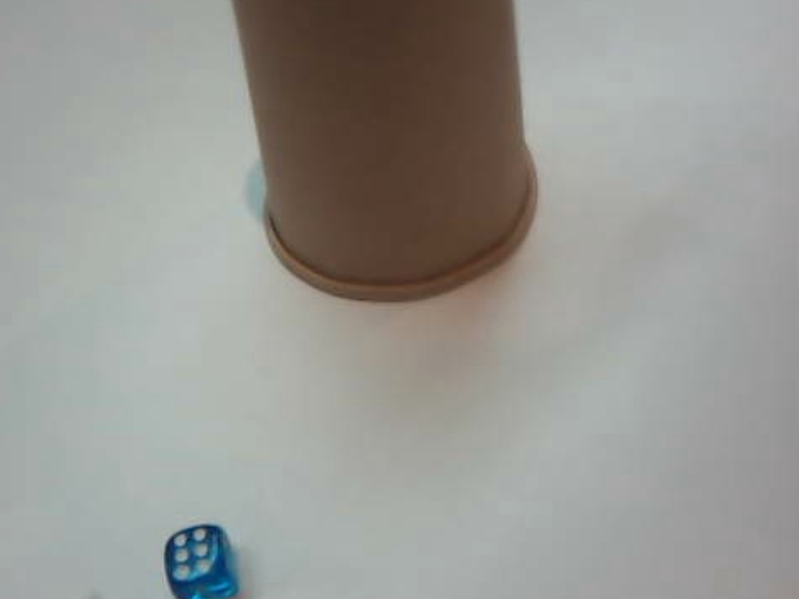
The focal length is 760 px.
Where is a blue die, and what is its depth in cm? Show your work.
Pixel: (201, 562)
Edge pixels: (165, 572), (233, 559)
Size in the image = √((233 − 165)² + (572 − 559)²) = 69 px
Physical size ≈ 1.3 cm
Depth = focal length × physical size / size in the image = 760 × 1.3 / 69 = 14.3 cm
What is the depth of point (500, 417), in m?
0.16
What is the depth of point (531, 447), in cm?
15.8
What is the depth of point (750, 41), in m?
0.22
